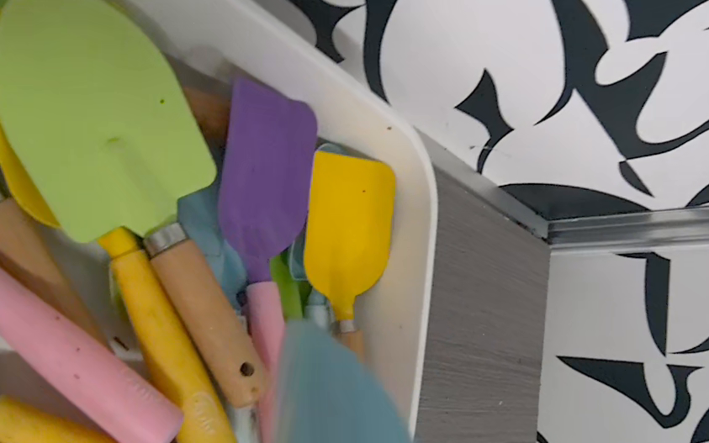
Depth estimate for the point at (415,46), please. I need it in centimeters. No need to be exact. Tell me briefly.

Estimated at 44 cm.

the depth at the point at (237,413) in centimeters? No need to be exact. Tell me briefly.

About 28 cm from the camera.

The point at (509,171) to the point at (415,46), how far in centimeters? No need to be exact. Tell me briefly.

They're about 23 cm apart.

